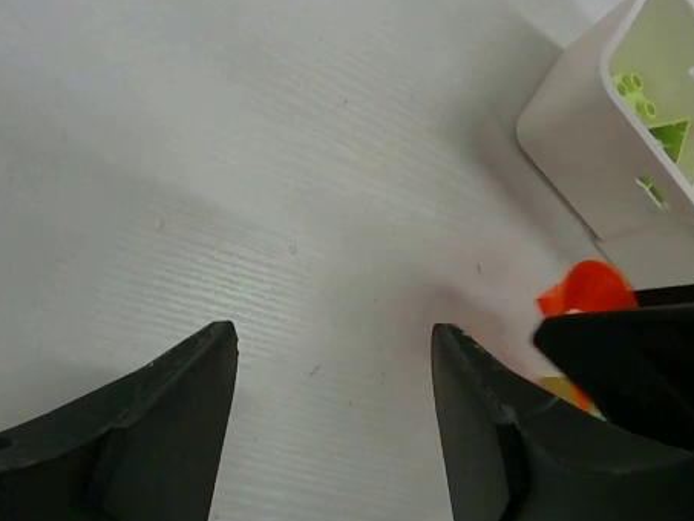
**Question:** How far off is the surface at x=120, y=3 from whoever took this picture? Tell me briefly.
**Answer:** Approximately 21.2 cm.

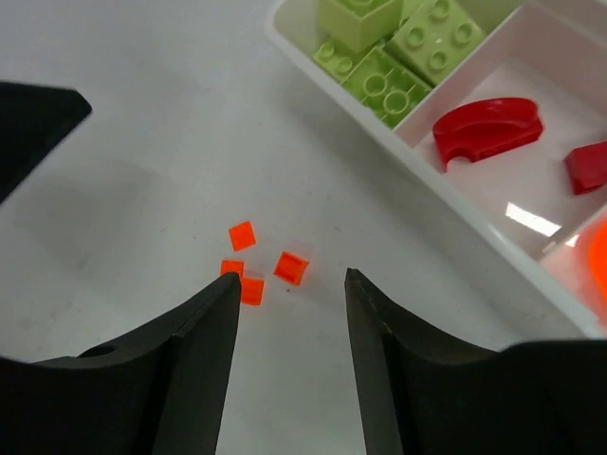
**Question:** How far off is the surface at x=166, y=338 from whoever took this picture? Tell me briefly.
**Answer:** Approximately 8.1 cm.

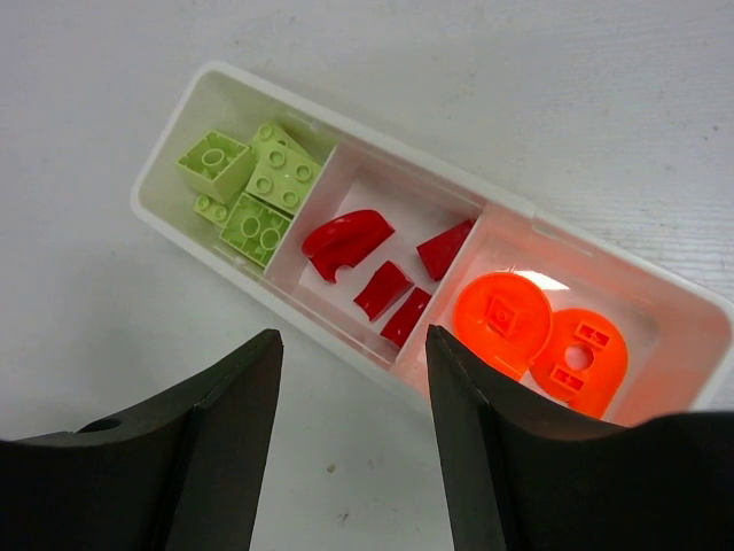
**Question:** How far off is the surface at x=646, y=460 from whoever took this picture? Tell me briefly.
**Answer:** Approximately 3.6 cm.

